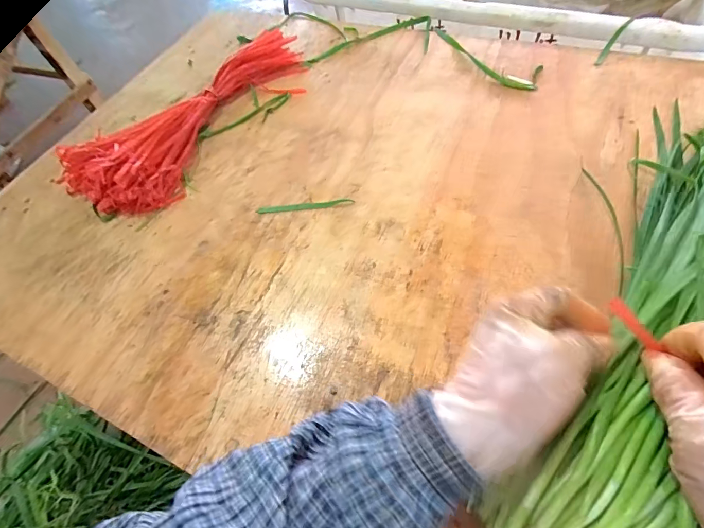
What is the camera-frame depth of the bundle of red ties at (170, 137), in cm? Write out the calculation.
Opposite edges: (65, 190), (302, 56)
Actual size across the view: about 33.2 cm
Apparent size = sqrt((302 - 65)^2 + (190 - 56)^2) = 272 px
Focal length: about 370 px
Depth = focal length * actual size / apparent size = 370 * 33.2 / 272 = 45.2 cm
